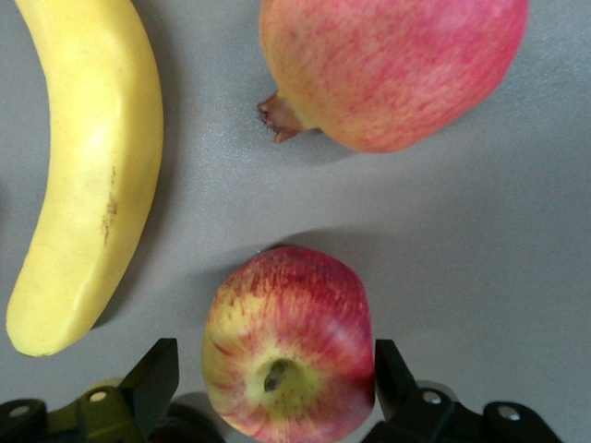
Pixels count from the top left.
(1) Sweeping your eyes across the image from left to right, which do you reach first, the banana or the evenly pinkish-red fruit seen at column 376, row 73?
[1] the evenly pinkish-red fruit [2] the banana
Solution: [2]
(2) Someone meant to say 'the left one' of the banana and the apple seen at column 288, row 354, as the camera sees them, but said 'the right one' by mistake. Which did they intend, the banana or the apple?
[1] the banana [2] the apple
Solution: [1]
